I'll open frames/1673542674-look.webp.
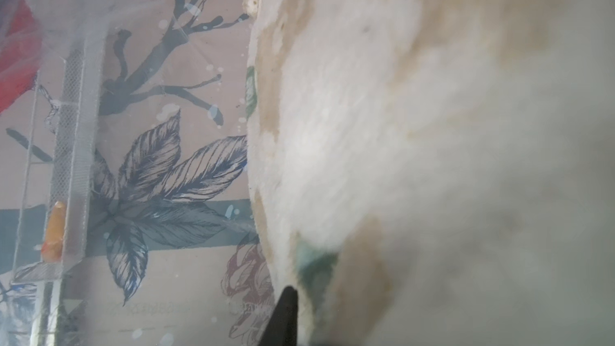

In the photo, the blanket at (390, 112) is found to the right of the gripper.
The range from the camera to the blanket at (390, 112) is 5.7 cm.
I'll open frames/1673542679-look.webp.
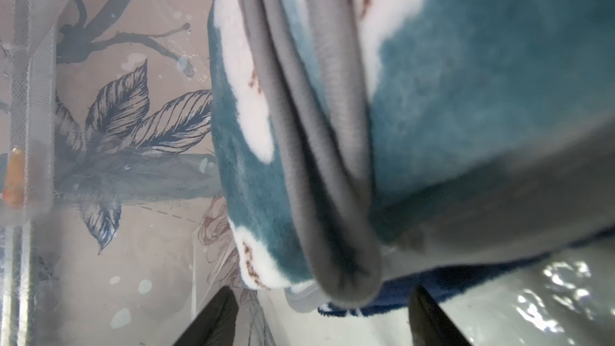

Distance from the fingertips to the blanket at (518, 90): 8.4 cm.
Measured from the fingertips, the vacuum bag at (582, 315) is 8.1 cm away.
